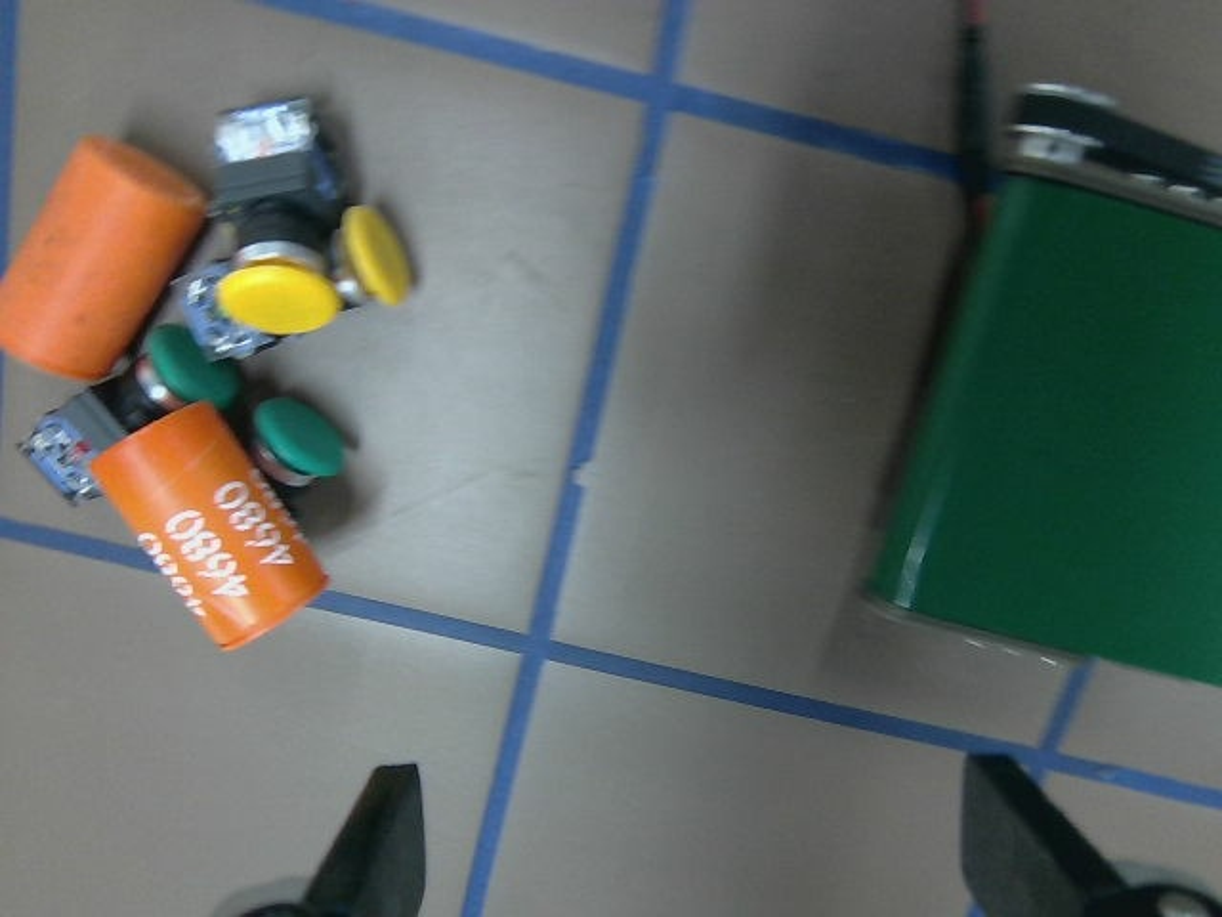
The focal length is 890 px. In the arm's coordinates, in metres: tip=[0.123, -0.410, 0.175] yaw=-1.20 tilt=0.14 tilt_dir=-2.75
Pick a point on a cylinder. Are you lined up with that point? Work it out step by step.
Cylinder: at (121, 218)
Going straight down, the gripper lands at: (646, 463)
Offset right in the image ≈ -0.183 m
Offset up in the image ≈ 0.106 m
Image right, in the arm's axes = (cos(yaw), sin(yaw)) = (cos(-1.20), sin(-1.20)) = (0.362, -0.932)
Image up, in the arm's axes = (-sin(yaw), cos(yaw)) = (0.932, 0.362)
Move = offset right × image right + offset up × image up = -0.183 × (0.362, -0.932) + 0.106 × (0.932, 0.362) = (0.033, 0.209) m
Target = tip + move = (0.123, -0.410) + (0.033, 0.209) = (0.156, -0.201) m
Distance to move = √(0.033² + 0.209²) = 0.212 m
Lined up (within 0.02 m)? 0.212 ≥ 0.02, so no
